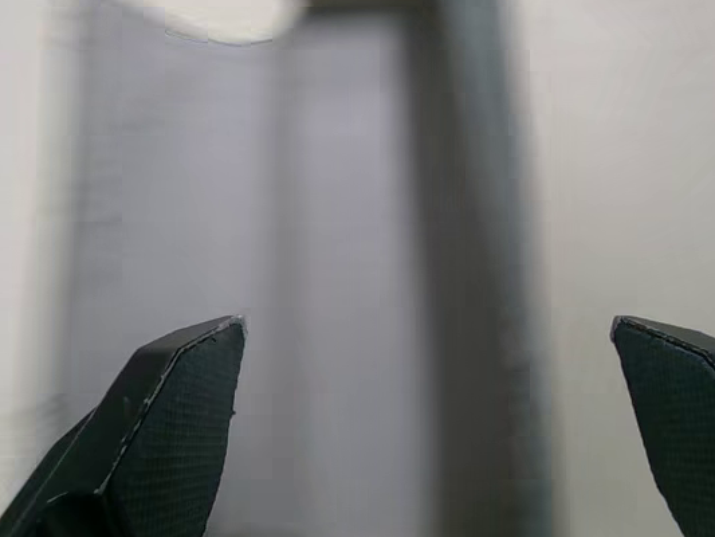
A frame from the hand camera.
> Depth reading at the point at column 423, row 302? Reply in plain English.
The point at column 423, row 302 sits about 14.4 centimetres away.
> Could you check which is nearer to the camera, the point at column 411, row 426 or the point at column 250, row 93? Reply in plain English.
The closer one is the point at column 411, row 426.
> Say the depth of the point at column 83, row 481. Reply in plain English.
Close to 5.6 centimetres.
